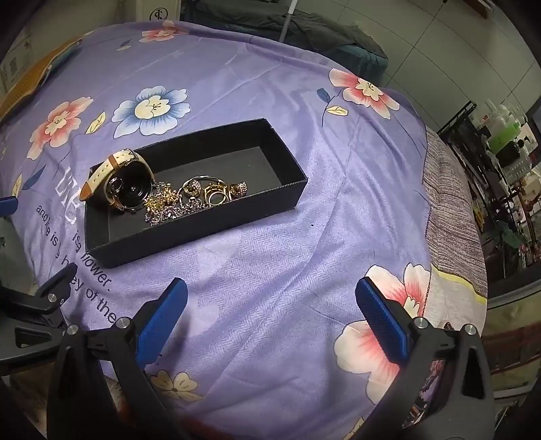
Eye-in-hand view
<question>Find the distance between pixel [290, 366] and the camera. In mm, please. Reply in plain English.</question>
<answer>From the lens, pixel [290, 366] is about 138 millimetres away.</answer>
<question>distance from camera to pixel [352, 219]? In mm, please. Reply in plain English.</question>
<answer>The camera depth at pixel [352, 219] is 209 millimetres.</answer>
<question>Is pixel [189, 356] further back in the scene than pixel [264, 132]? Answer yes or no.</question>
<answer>no</answer>
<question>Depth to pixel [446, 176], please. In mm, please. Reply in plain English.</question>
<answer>Pixel [446, 176] lies at roughly 300 millimetres from the camera.</answer>
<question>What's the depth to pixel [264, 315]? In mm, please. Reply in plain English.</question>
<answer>The range from the camera to pixel [264, 315] is 153 millimetres.</answer>
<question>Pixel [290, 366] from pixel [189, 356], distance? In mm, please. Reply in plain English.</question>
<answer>Straight-line distance, pixel [290, 366] to pixel [189, 356]: 82 millimetres.</answer>
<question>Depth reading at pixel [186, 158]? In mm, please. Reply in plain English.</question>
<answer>The camera's distance to pixel [186, 158] comes out to 206 millimetres.</answer>
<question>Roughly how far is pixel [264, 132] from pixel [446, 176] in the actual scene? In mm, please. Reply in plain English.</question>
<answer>The direct distance between pixel [264, 132] and pixel [446, 176] works out to 371 millimetres.</answer>
